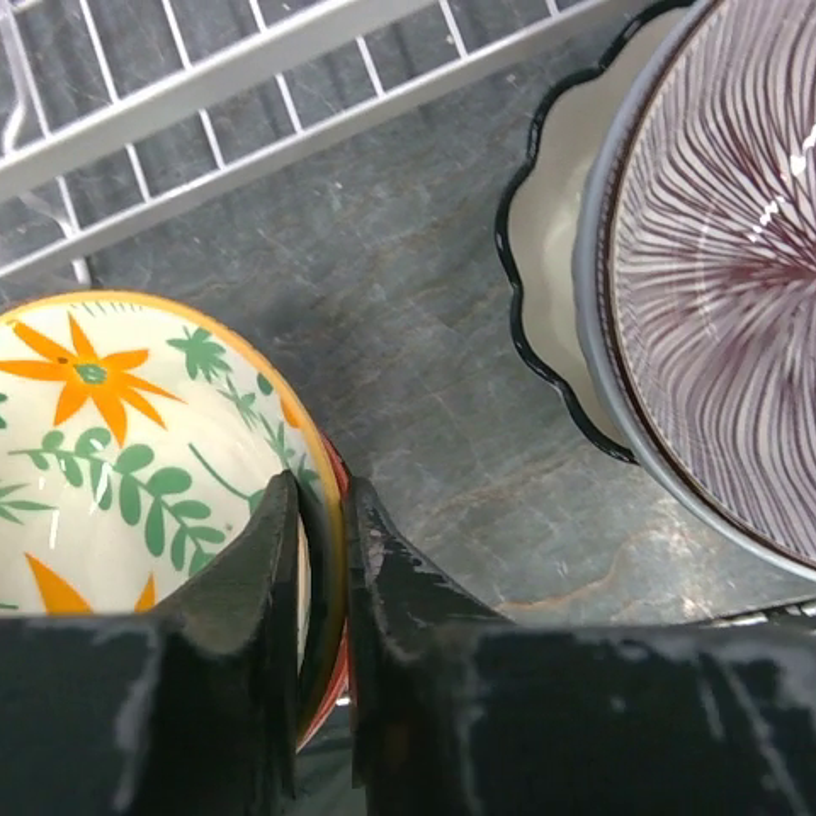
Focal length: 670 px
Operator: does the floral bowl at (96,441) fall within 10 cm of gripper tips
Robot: Yes
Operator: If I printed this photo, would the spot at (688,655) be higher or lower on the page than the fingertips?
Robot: Lower
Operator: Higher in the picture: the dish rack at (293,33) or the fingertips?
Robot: The dish rack at (293,33)
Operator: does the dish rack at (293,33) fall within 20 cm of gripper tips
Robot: Yes
